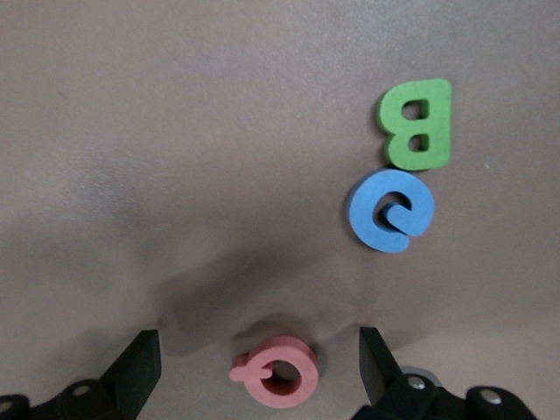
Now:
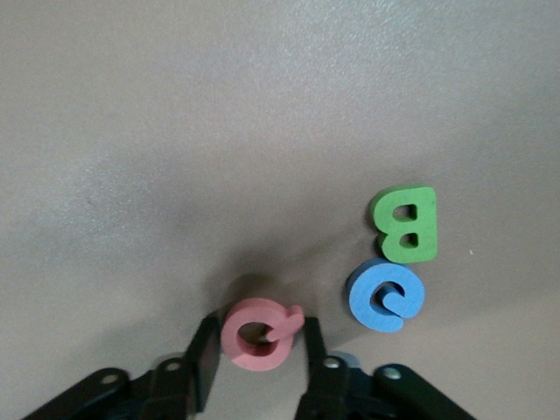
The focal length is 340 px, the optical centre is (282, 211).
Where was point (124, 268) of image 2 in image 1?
[100, 173]
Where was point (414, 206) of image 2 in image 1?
[425, 102]
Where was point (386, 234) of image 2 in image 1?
[393, 135]
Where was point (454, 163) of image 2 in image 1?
[472, 57]
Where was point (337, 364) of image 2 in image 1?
on the gripper
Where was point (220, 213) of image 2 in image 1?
[209, 109]
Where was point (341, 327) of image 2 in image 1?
[340, 250]
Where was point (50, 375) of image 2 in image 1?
[16, 298]
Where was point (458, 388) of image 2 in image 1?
[466, 326]
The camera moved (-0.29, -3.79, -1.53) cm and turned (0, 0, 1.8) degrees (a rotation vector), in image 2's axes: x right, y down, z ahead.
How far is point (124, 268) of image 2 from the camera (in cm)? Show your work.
Same point in image 1: (100, 173)
Lens distortion: small
Corrected for the turn = (100, 173) rotated by (0, 0, -1.8) degrees = (99, 179)
Disparity in y = 179 - 268 = -89 px
Pixels from centre = 179 - 211 = -32 px
Depth = (focal length · move down - pixels from centre · move ahead) / disparity = (340 · (-3.79) - (-32) · (-1.53)) / (-89) = (-1288.6 - 48.96) / (-89) = -1337.56 / (-89) = 15.0 cm
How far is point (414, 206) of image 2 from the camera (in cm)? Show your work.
Same point in image 1: (425, 102)
Lens distortion: small
Corrected for the turn = (425, 102) rotated by (0, 0, -1.8) degrees = (422, 98)
Disparity in y = 98 - 206 = -108 px
Pixels from centre = 98 - 211 = -113 px
Depth = (focal length · move down - pixels from centre · move ahead) / disparity = (340 · (-3.79) - (-113) · (-1.53)) / (-108) = (-1288.6 - 172.89) / (-108) = -1461.49 / (-108) = 13.5 cm
